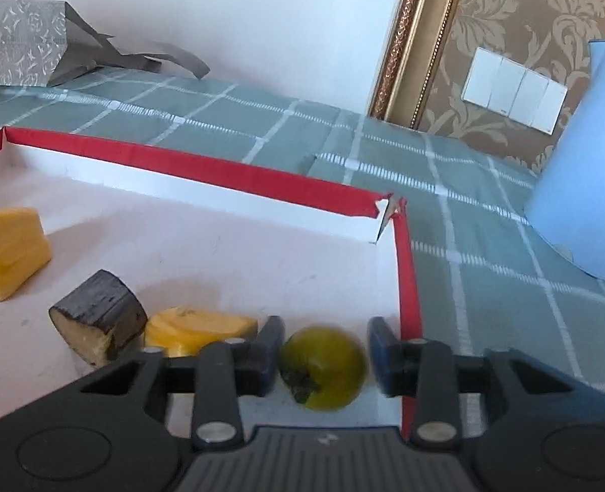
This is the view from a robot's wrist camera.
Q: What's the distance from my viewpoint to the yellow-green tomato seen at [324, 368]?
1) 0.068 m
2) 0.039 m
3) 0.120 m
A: 3
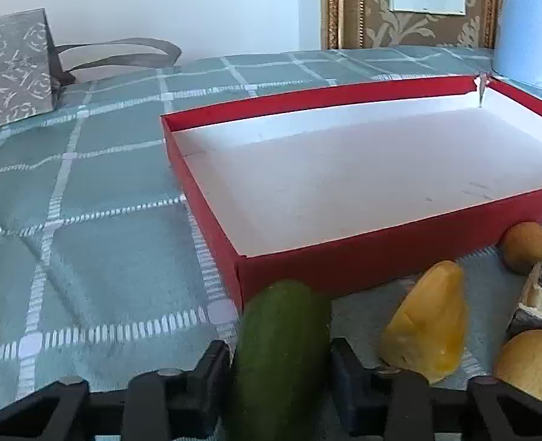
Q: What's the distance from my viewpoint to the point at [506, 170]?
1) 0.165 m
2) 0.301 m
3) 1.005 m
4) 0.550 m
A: 2
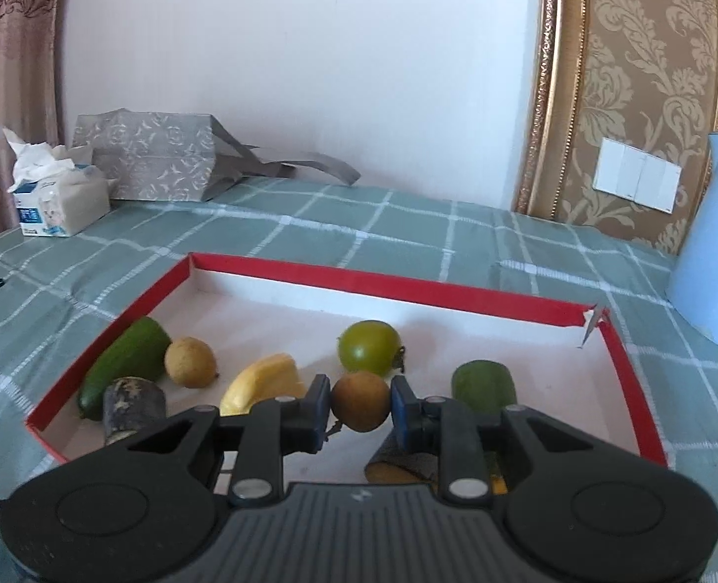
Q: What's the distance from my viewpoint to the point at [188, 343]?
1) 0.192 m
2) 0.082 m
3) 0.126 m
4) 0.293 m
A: 1
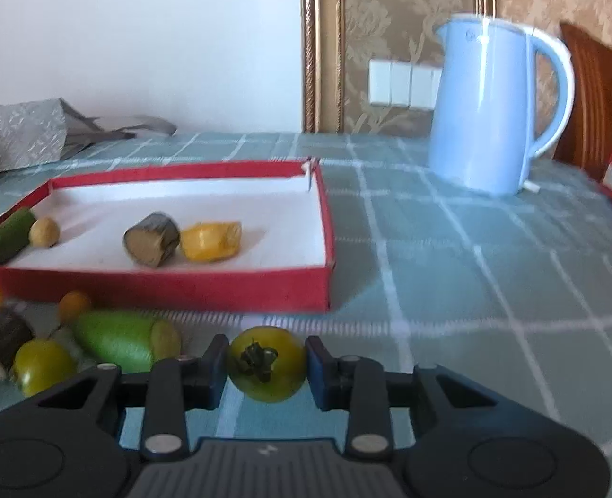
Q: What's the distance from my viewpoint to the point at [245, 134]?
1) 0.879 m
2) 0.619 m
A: 2
